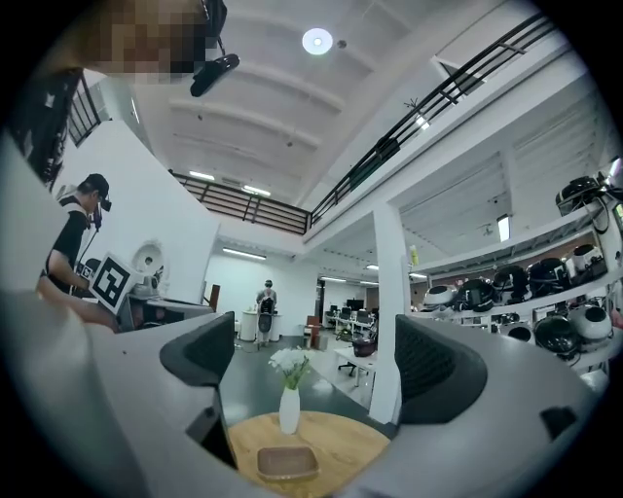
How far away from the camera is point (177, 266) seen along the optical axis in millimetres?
1273

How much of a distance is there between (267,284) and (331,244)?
196.3cm

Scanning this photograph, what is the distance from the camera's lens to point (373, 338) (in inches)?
73.64

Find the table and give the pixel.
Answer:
(346, 445)

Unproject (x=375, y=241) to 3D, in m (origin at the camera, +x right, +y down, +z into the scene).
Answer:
(1.419, -0.080, 3.145)

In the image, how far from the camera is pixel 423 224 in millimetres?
2277

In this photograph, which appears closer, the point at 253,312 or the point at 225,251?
the point at 253,312

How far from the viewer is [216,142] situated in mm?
4212

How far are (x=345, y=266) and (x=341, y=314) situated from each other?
7.379ft

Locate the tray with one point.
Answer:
(286, 461)

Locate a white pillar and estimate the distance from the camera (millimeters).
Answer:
(387,311), 1262 millimeters

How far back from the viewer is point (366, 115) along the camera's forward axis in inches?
97.21

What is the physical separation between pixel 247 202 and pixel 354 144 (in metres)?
4.000

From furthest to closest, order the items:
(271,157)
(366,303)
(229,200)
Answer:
(366,303)
(271,157)
(229,200)

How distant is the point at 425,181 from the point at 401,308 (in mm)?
1258

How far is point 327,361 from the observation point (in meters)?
2.952

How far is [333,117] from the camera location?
12.088 feet

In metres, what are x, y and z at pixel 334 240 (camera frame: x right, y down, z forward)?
(0.421, -0.086, 2.742)

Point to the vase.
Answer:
[288, 410]

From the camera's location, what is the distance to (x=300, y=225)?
4.007 meters

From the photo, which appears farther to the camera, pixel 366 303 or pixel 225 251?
pixel 366 303
